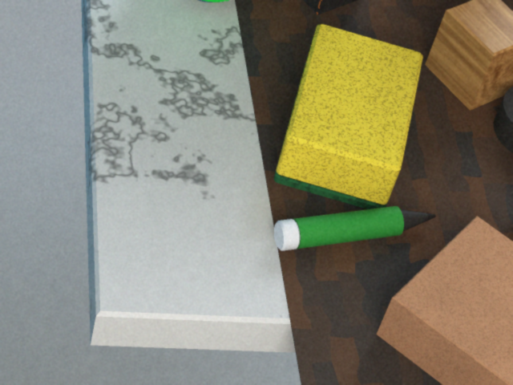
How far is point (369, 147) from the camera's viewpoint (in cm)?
83.1

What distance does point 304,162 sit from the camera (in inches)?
32.86

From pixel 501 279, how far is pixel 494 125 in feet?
0.486

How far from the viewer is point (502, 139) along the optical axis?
906 millimetres

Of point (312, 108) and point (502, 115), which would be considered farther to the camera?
point (502, 115)

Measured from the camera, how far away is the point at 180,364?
1.898 meters

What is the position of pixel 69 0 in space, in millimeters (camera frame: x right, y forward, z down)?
(-279, 2289, -286)

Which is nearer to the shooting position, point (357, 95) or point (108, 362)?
point (357, 95)

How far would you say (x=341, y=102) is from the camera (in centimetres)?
84.9

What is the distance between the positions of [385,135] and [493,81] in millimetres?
106

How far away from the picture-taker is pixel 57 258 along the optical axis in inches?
77.50

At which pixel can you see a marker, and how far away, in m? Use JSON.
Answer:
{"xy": [345, 227], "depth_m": 0.821}

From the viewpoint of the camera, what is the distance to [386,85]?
865mm

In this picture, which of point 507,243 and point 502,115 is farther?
point 502,115

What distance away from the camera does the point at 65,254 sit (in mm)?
1975

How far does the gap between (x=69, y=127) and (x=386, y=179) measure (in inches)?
52.55

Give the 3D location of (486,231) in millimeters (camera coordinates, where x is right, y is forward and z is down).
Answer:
(122, 813, 21)

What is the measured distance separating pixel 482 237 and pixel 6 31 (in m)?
1.512
